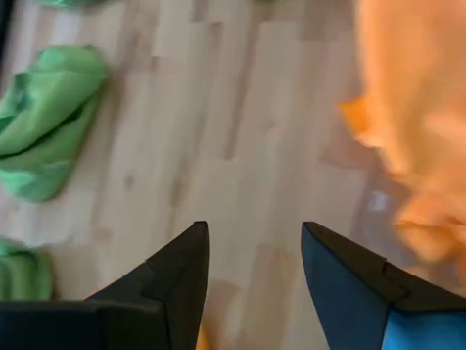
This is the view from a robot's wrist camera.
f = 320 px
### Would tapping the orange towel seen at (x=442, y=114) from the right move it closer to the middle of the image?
Yes.

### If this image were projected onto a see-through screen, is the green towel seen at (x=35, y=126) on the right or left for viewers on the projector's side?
Left.

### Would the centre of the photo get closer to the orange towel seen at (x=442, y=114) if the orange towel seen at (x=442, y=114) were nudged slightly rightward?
No.

